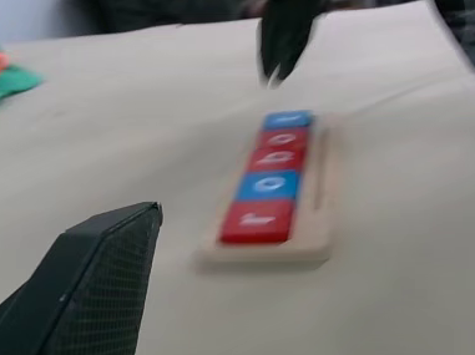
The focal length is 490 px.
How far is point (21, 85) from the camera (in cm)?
53.1
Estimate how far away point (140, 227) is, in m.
0.092
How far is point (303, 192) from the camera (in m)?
0.253
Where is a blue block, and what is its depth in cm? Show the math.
Location: (277, 183)
Edges: (239, 186), (298, 185)
Span in pixels = √((298 − 239)² + (186 − 185)²) = 59 px
Real span ≈ 3.1 cm
Depth = focal length × real span ÷ span in pixels = 490 × 3.1 ÷ 59 = 25.7 cm
